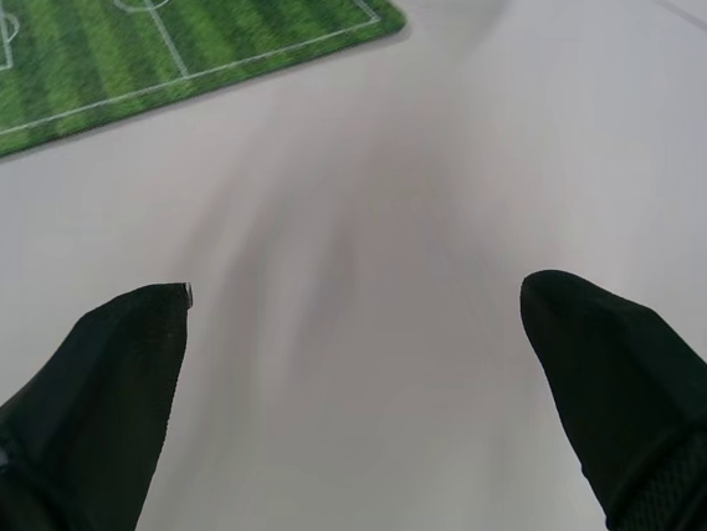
Looking at the point at (533, 240) and the point at (144, 320), what sits nearer the lens is the point at (144, 320).
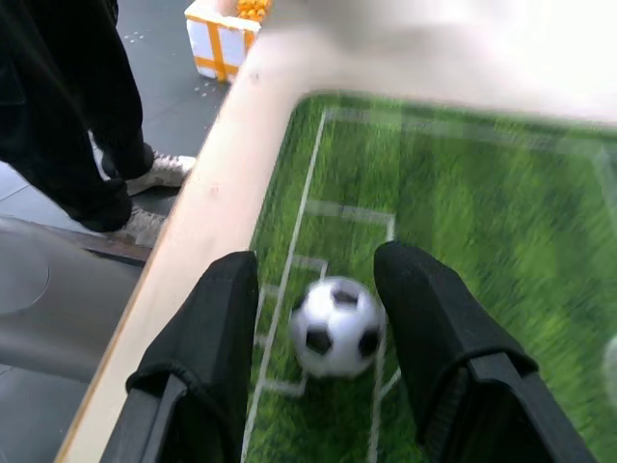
Looking at the point at (376, 158) and the point at (235, 300), what sits nearer the lens is the point at (235, 300).
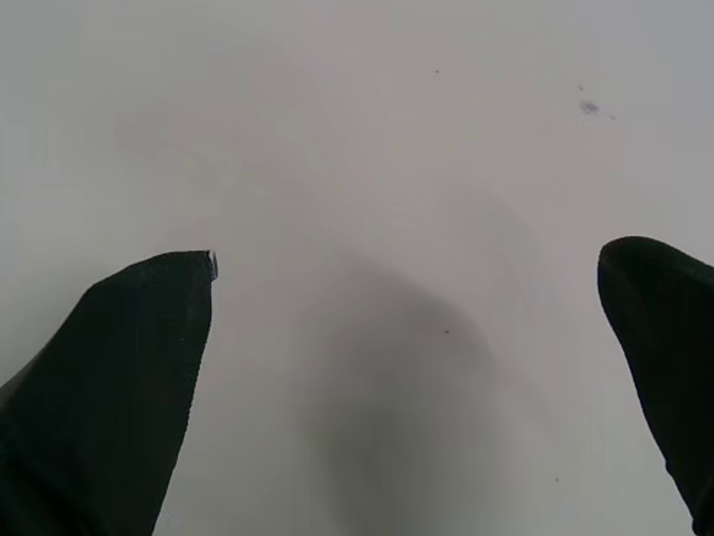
Looking at the point at (409, 293) and the point at (178, 345), what sits nearer the lens is the point at (178, 345).
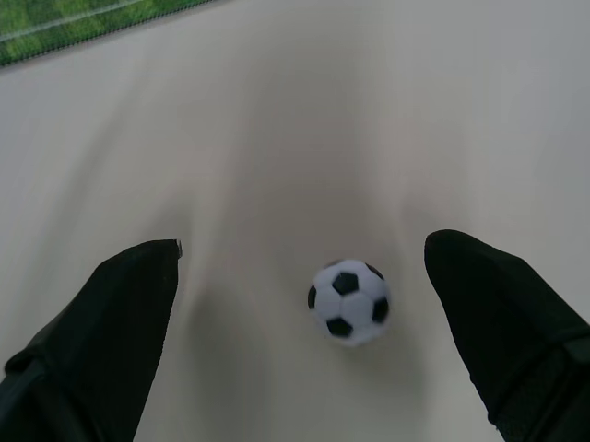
Looking at the point at (85, 153) and the point at (367, 238), what sits nearer the lens is the point at (367, 238).
